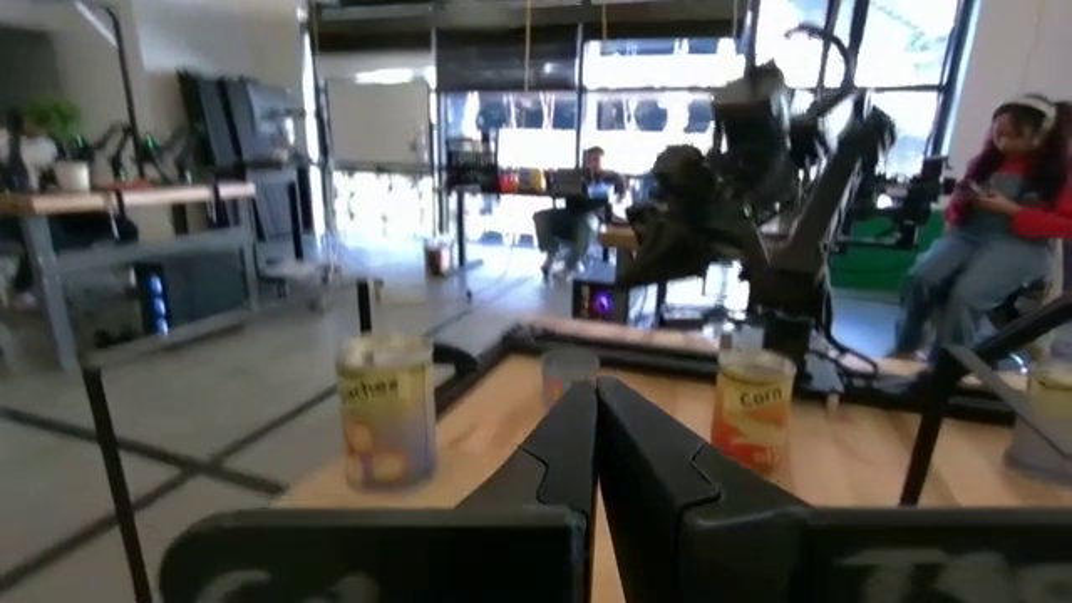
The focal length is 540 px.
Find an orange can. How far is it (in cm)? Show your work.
Pixel: (757, 374)
Edge pixels: (715, 407), (790, 415)
Size in the image = sqrt((790 - 715)^2 + (415 - 407)^2) = 75 px
Real size: about 6.4 cm
Depth = focal length * real size / size in the image = 540 * 6.4 / 75 = 46.1 cm
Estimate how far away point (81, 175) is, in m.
2.491
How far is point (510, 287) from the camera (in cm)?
408.3
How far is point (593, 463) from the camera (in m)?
0.070
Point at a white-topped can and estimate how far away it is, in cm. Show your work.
Pixel: (386, 371)
Edge pixels: (383, 335), (390, 485)
Size in the image = sqrt((390 - 383)^2 + (485 - 335)^2) = 150 px
Real size: about 10.6 cm
Depth = focal length * real size / size in the image = 540 * 10.6 / 150 = 38.2 cm
